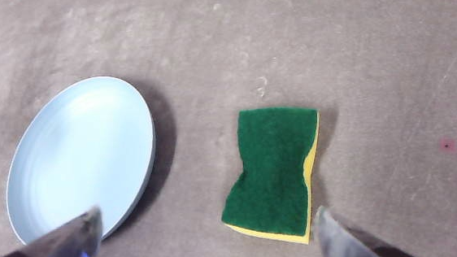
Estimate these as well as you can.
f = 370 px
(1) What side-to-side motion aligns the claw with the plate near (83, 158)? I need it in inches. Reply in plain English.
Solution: Lining my fingers up with the plate near (83, 158) takes a sideways move of 5.7 inches to the left.
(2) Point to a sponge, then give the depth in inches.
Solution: (273, 173), 11.0 inches
